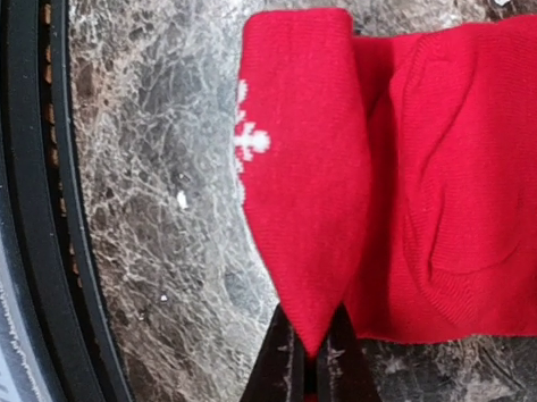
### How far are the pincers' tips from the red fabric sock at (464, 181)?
around 0.04 m

